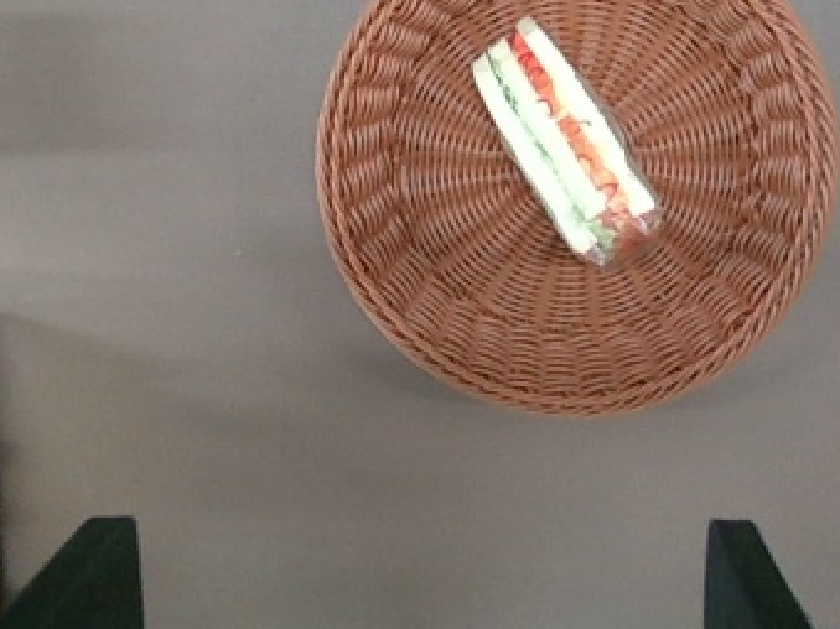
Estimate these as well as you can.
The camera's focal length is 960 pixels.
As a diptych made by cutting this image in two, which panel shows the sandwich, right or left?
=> Right
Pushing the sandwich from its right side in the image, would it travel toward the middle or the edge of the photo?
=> The middle
